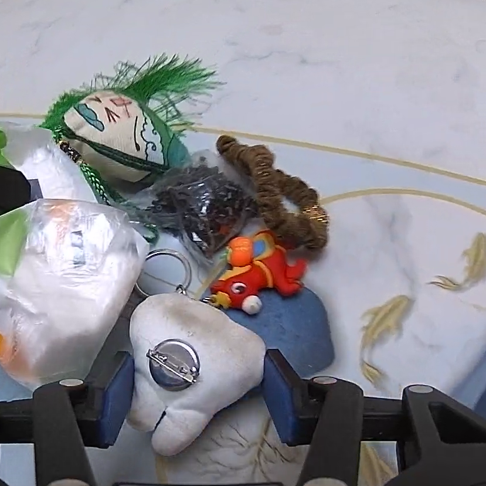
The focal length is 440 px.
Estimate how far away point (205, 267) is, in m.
0.22
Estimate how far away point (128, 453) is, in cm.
17.6
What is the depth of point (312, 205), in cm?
21.7
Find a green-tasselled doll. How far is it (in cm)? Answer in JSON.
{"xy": [119, 140], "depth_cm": 21.6}
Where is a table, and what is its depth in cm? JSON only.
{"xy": [319, 41], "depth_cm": 31.0}
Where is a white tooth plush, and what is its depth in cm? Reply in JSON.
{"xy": [193, 358], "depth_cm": 13.5}
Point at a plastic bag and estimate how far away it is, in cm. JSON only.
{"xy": [52, 288], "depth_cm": 15.5}
